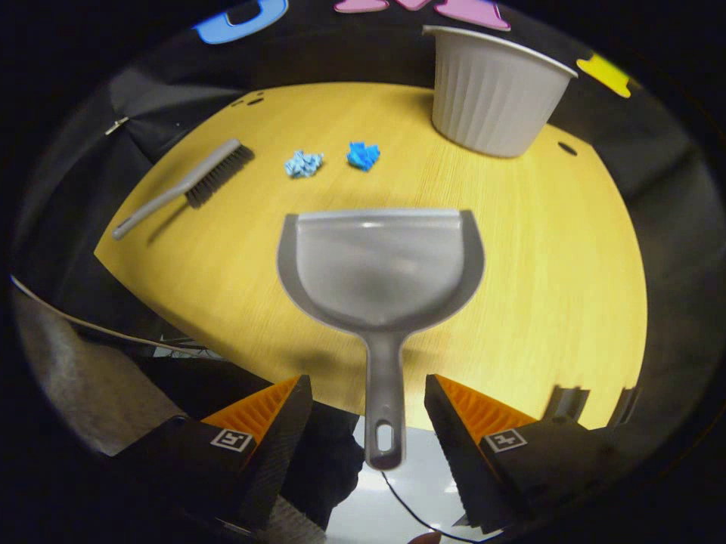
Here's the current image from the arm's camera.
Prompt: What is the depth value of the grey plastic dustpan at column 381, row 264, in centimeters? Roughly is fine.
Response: Seen from the camera, the grey plastic dustpan at column 381, row 264 lies at a depth of 25 cm.

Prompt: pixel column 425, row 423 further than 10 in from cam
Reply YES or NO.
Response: NO.

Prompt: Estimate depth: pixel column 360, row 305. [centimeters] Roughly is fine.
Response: Seen from the camera, pixel column 360, row 305 lies at a depth of 23 cm.

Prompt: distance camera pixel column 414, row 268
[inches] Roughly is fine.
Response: Seen from the camera, pixel column 414, row 268 lies at a depth of 10 in.

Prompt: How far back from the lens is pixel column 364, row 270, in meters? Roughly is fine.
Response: In camera coordinates, pixel column 364, row 270 has a depth of 0.25 m.

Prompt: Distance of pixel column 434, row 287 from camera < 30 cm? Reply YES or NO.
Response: YES.

